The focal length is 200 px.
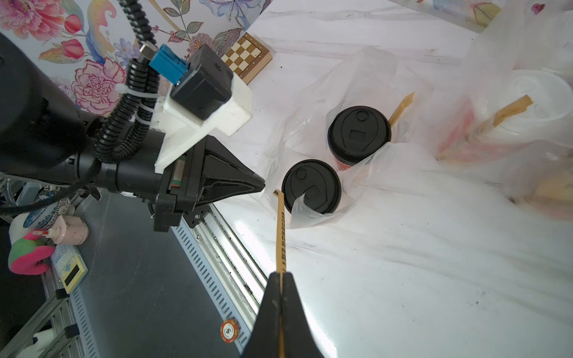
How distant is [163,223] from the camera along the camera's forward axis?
0.184 m

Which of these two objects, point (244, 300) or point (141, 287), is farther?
point (141, 287)

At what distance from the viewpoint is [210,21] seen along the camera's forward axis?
652 millimetres

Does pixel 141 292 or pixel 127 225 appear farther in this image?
pixel 127 225

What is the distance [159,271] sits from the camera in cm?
52.9

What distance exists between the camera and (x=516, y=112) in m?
0.217

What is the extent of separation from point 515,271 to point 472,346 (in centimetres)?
13.6

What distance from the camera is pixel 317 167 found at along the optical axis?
289mm

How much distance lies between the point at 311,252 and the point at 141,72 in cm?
40.9

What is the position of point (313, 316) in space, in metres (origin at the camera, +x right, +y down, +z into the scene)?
(0.067, 0.271, 0.402)

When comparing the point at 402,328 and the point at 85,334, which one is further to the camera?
the point at 85,334

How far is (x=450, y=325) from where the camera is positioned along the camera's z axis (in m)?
0.341

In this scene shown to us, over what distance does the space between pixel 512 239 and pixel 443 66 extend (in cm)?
35.2

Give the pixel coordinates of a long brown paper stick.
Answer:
(280, 232)

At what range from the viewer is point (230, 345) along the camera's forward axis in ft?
1.416

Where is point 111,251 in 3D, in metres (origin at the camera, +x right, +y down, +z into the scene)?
(-0.500, 0.220, 0.593)

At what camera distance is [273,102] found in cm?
56.2

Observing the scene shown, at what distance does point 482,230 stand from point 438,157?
140 millimetres
